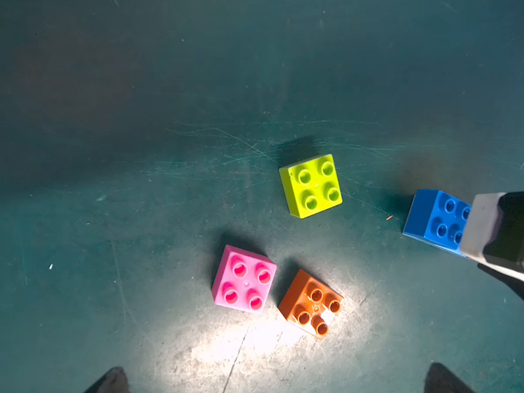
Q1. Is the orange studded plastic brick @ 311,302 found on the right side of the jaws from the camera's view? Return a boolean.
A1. true

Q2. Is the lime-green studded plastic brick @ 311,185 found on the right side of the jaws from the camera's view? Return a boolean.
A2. true

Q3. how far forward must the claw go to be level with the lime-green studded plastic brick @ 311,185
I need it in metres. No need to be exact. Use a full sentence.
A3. The gripper's remaining advance to be level with the lime-green studded plastic brick @ 311,185 is 0.10 m.

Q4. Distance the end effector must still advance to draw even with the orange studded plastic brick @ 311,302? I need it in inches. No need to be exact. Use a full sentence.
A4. Along where the gripper points, the separation between its tips and the orange studded plastic brick @ 311,302 is 3 in.

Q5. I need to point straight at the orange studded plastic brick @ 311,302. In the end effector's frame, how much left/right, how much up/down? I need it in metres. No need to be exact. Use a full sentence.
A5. The alignment correction needed for the orange studded plastic brick @ 311,302 in the gripper's frame is 0.02 m right and 0.06 m down.

